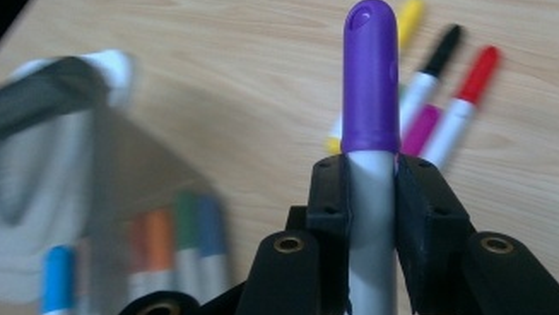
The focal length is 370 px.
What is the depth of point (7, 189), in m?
0.340
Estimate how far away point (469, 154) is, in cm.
24.1
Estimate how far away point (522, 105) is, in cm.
24.1
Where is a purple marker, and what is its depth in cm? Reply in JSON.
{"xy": [371, 141], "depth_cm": 10.2}
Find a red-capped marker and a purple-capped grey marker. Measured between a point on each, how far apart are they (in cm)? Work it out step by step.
Red-capped marker: pixel (441, 142), depth ≈ 23.3 cm
Purple-capped grey marker: pixel (371, 31), depth ≈ 11.0 cm
Gap across the image ≈ 6.1 cm
Depth gap = 23.3 − 11.0 = 12.3 cm
Straight-line distance = √(gap across the image² + depth gap²) = √(6.1² + 12.3²) = 13.7 cm
